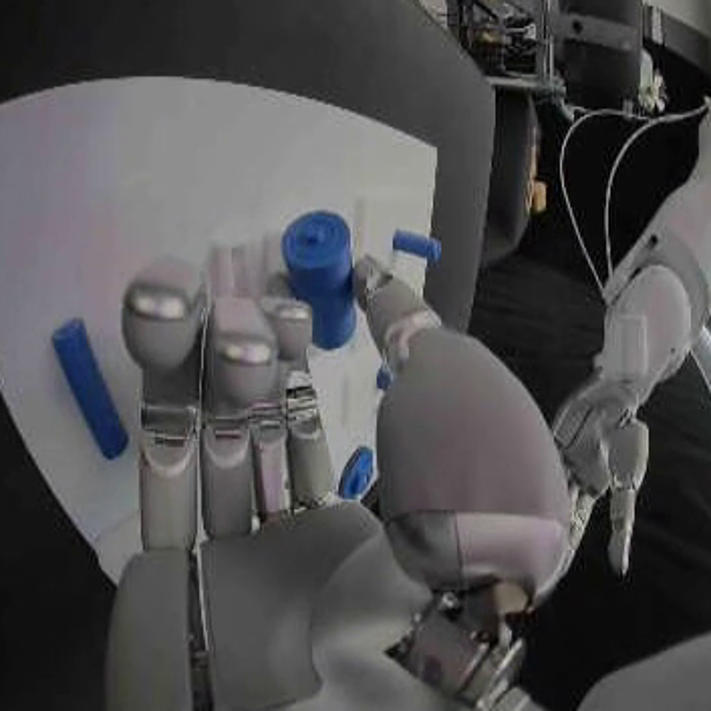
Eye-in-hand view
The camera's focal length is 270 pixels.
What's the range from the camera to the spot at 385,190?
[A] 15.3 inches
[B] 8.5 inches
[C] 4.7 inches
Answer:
B
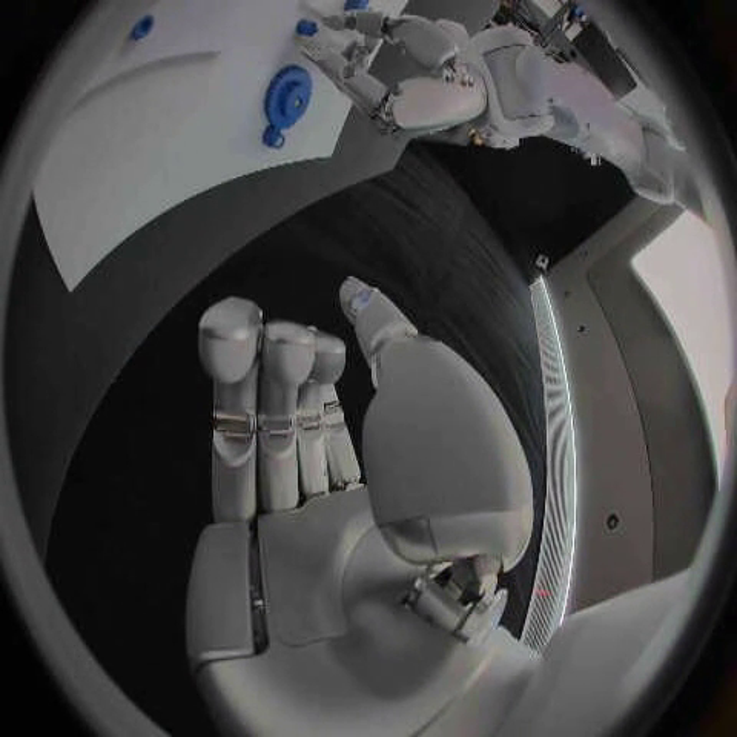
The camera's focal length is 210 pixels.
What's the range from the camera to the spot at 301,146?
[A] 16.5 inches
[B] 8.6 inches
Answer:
B
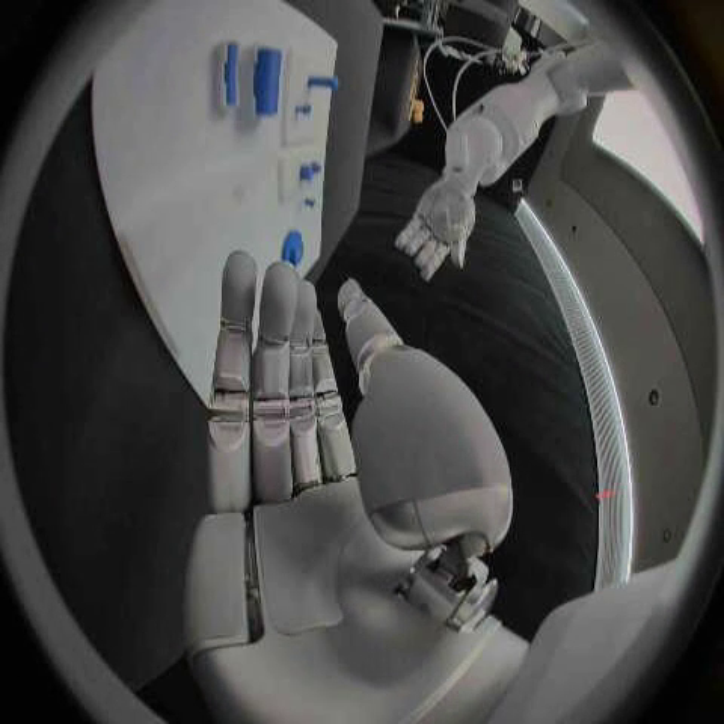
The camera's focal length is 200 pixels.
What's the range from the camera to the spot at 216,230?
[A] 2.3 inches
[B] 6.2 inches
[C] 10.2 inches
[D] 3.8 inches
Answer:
B
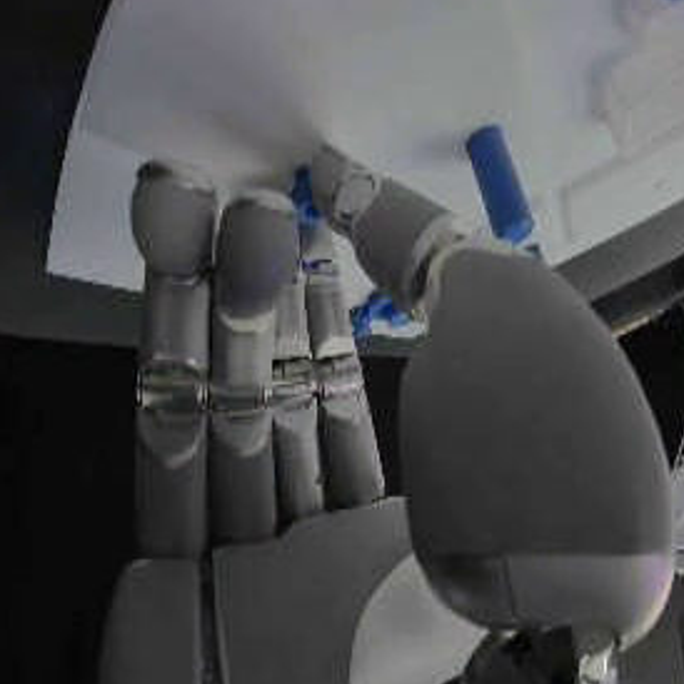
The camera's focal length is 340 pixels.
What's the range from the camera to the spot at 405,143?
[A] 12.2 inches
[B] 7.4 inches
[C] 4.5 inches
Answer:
C
